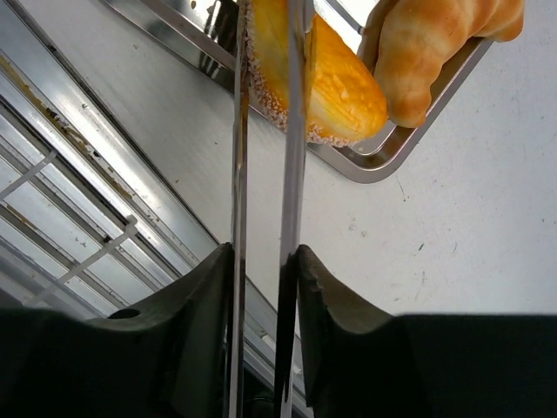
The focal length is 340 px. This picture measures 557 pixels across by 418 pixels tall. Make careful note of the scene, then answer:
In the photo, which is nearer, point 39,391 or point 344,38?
point 39,391

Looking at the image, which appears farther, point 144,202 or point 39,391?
point 144,202

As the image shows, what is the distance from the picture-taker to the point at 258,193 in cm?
26.6

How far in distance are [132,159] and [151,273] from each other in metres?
0.092

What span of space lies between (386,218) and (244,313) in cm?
15.7

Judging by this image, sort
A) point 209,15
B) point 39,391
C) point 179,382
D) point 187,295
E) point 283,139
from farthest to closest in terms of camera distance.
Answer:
point 283,139
point 209,15
point 187,295
point 179,382
point 39,391

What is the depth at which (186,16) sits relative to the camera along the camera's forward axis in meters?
0.201

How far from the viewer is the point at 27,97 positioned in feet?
0.656

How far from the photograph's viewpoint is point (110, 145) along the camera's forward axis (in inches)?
8.82

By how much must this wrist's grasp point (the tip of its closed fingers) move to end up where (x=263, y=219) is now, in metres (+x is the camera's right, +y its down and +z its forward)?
(-0.006, -0.012, 0.127)

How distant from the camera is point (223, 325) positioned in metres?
0.115

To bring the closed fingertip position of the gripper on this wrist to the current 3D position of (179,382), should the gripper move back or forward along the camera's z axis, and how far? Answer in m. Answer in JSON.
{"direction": "back", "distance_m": 0.083}

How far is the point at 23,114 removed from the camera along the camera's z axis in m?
0.203

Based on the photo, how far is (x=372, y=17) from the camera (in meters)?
0.237

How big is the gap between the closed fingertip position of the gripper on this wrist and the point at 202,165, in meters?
0.118

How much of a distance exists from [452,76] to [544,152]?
16.1cm

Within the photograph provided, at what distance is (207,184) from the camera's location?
0.251 metres

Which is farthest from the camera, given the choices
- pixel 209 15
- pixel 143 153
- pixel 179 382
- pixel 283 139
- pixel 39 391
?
pixel 283 139

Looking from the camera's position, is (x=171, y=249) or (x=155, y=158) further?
(x=171, y=249)

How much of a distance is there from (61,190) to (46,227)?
0.030 meters

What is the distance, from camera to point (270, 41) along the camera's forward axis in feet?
0.523

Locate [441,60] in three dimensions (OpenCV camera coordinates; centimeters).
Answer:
(10.9, -10.3, 22.5)

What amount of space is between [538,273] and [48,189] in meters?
0.532

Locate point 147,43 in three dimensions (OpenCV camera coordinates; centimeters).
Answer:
(-7.9, -10.3, 20.4)

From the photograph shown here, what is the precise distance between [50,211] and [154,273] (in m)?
0.086

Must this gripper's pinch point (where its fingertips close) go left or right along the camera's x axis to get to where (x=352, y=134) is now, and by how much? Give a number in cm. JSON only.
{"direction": "right", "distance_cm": 4.8}

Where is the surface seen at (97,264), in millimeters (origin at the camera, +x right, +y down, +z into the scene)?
(-136, 38, 254)
